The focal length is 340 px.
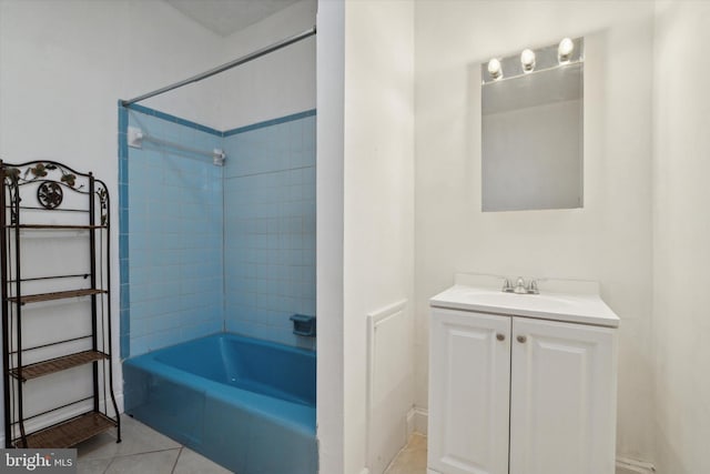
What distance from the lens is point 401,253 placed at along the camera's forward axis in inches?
73.0

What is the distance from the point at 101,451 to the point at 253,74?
262cm

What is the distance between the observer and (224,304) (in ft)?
9.25

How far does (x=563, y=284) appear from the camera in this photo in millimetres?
1611

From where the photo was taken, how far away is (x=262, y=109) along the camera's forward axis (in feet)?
8.58

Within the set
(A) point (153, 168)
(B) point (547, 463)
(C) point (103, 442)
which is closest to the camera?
(B) point (547, 463)

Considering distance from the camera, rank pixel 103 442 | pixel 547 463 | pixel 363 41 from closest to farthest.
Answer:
pixel 547 463
pixel 363 41
pixel 103 442

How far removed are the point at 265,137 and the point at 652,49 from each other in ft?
7.46

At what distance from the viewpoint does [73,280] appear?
1.94 meters

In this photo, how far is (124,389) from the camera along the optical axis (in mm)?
2158

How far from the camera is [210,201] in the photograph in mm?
2729

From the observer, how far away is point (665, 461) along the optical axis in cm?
134

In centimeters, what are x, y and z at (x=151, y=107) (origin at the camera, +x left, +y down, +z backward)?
(141, -90, -234)

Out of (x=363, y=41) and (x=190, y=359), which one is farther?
(x=190, y=359)

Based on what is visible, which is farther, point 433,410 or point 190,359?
point 190,359

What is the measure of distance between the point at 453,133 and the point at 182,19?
2.21 m

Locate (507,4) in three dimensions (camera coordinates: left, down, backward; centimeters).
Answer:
(-79, -119, -174)

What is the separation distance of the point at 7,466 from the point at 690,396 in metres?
2.76

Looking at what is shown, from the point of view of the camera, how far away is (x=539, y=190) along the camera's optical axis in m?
1.71

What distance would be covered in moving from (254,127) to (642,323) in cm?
266

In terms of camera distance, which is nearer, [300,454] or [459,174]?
[300,454]

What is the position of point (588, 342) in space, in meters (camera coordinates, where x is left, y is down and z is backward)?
(-0.82, 0.37, -1.18)

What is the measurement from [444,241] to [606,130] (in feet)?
2.95
